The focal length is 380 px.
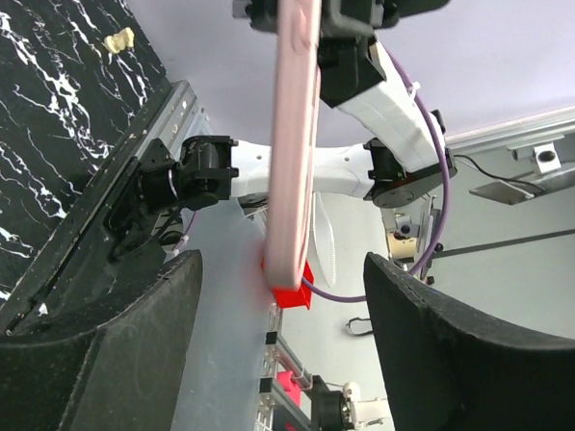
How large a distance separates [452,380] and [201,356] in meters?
0.59

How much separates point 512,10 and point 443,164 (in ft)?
1.14

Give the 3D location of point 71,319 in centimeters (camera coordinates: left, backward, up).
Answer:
(4.6, -8.0, -2.2)

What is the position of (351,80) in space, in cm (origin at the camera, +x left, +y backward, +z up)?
(-5.2, -30.8, 11.1)

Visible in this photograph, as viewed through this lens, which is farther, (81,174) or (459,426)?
(81,174)

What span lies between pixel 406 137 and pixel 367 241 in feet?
7.81

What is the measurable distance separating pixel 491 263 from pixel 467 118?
2.40 m

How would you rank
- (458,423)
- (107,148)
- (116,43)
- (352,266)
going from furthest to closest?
(352,266) → (116,43) → (107,148) → (458,423)

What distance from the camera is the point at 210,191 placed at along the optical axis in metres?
0.49

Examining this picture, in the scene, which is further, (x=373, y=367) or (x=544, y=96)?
(x=373, y=367)

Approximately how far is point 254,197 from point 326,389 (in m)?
0.57

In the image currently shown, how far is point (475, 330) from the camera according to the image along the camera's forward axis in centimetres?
7.3

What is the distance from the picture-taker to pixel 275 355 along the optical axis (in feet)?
2.81

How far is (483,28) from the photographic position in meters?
0.62

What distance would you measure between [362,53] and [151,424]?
29.6 centimetres

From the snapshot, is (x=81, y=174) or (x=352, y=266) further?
(x=352, y=266)

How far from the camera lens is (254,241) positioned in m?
0.91

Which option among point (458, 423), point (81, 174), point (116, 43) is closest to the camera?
point (458, 423)

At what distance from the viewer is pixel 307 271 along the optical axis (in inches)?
39.21

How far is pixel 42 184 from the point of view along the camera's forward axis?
39.4 centimetres

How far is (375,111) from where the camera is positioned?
0.37 meters

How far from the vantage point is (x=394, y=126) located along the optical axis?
403 millimetres

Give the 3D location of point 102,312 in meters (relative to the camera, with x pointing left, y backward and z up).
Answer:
(0.042, -0.084, -0.022)
